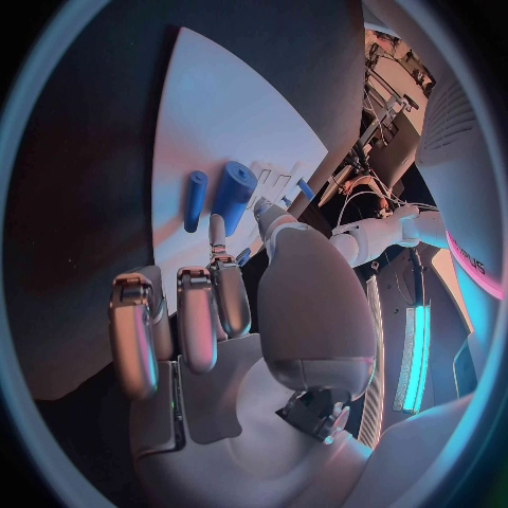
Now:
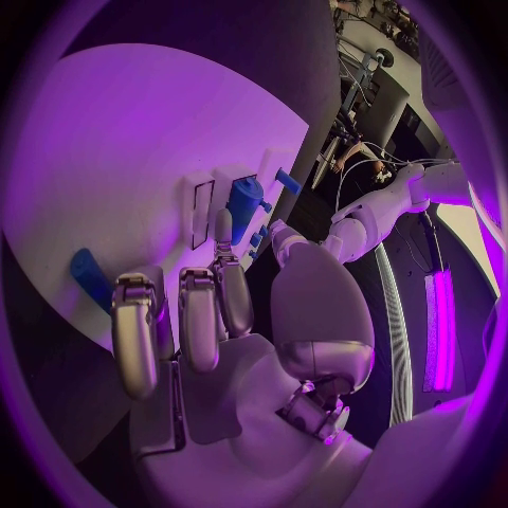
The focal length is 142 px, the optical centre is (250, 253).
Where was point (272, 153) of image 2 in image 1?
[299, 166]
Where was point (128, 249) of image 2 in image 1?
[212, 190]
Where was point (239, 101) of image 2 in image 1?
[293, 129]
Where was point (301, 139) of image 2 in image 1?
[319, 160]
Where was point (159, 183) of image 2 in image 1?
[244, 160]
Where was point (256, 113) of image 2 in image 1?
[298, 138]
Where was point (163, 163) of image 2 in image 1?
[250, 150]
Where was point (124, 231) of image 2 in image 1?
[217, 177]
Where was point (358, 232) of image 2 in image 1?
[351, 246]
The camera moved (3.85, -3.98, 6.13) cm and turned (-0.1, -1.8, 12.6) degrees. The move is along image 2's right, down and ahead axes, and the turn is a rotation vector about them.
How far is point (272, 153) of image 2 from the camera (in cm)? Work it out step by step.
Match in image 1: (299, 166)
Lens distortion: too large to triangulate
Depth ≈ 16.8 cm
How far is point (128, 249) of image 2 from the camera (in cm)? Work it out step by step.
Match in image 1: (212, 190)
Lens distortion: too large to triangulate
Depth ≈ 7.6 cm
